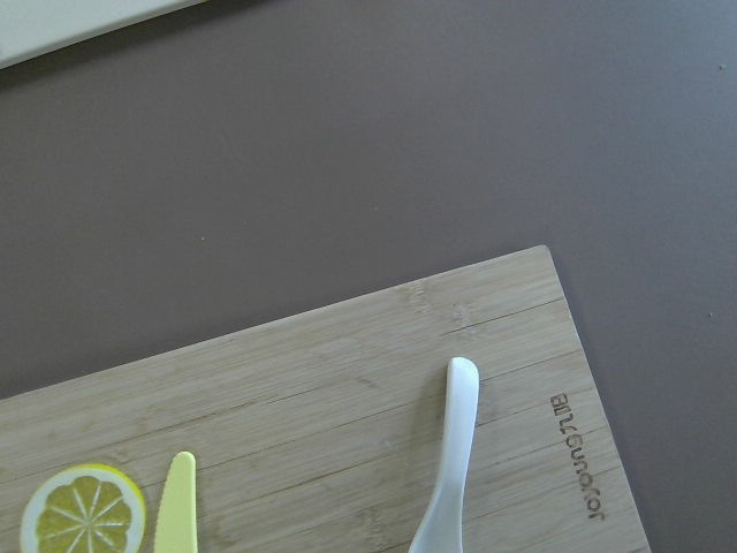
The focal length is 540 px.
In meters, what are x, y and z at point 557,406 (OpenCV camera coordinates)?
(0.107, 0.072, 0.304)

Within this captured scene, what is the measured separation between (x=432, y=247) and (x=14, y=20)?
0.282 metres

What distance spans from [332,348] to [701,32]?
1.101 feet

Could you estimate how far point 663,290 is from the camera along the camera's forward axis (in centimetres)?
33.2

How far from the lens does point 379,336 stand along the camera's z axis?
297 mm

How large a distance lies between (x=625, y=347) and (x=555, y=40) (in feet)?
0.671

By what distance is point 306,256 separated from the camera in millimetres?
312

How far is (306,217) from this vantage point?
1.039 ft

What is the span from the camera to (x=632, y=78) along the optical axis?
357mm

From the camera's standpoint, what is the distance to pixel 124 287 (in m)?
0.299

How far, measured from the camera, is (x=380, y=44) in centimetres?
34.1

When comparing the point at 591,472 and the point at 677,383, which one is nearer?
the point at 591,472

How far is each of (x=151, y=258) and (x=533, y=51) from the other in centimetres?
27.4

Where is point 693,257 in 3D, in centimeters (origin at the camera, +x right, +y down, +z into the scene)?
(20.5, -1.4, 33.8)

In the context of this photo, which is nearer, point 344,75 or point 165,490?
point 165,490

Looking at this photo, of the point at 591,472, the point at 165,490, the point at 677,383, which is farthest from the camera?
the point at 677,383

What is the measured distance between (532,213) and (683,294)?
0.107 meters

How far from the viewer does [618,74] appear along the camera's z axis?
0.356 metres

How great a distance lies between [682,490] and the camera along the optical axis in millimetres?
311

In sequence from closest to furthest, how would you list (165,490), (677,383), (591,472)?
(165,490), (591,472), (677,383)

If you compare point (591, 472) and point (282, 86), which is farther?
point (282, 86)

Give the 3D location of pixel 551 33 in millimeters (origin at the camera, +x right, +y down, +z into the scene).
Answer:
(121, -164, 356)

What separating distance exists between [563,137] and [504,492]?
21.9cm
